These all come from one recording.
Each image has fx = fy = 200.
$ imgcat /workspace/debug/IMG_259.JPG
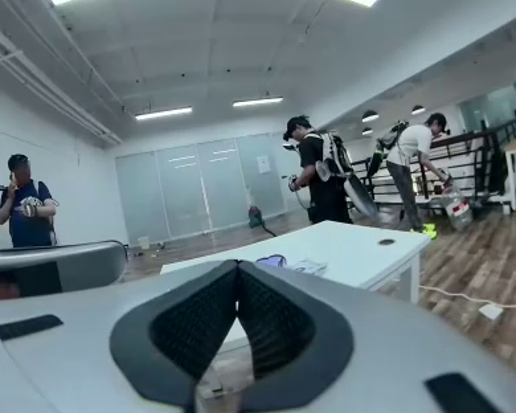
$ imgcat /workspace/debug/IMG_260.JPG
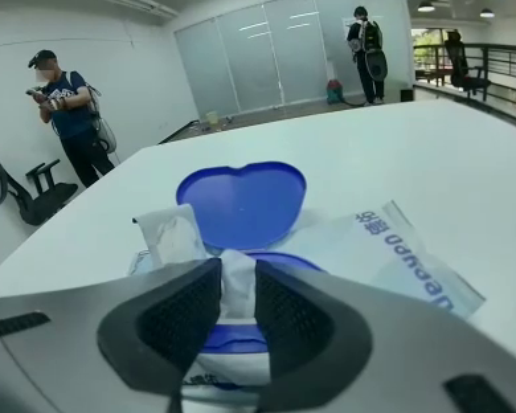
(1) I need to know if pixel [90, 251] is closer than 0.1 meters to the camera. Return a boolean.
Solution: False
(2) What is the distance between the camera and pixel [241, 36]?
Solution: 3.34 meters
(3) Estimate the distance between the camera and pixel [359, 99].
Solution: 3.43 meters
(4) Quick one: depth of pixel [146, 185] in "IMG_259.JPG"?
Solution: 4.62 meters
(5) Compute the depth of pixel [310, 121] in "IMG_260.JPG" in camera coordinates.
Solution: 0.43 meters
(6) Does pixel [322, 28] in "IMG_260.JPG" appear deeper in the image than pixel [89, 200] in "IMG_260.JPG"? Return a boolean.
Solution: True
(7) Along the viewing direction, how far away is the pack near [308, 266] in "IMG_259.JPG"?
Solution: 0.61 meters
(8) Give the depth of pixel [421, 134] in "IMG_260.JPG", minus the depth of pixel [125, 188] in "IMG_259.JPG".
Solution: -4.19 meters
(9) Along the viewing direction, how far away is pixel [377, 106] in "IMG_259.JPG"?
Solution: 5.24 meters
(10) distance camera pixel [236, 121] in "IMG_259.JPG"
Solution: 5.18 meters
